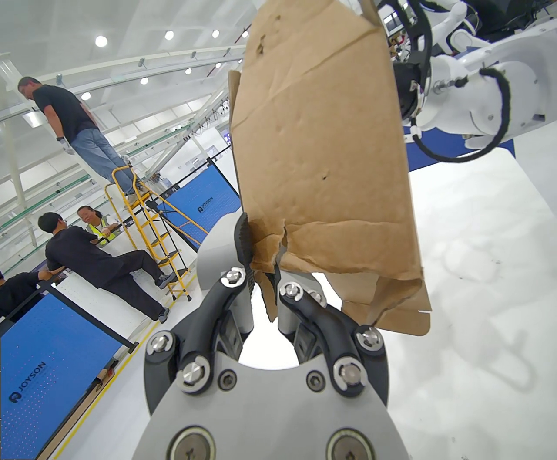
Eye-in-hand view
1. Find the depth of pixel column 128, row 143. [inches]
about 203.9in
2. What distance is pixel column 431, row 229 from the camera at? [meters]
about 0.401m
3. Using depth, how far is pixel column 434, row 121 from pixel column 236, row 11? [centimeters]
about 651.3cm
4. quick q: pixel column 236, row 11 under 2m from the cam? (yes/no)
no
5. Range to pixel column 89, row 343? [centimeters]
about 203.1cm
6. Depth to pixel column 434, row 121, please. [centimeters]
about 23.0cm
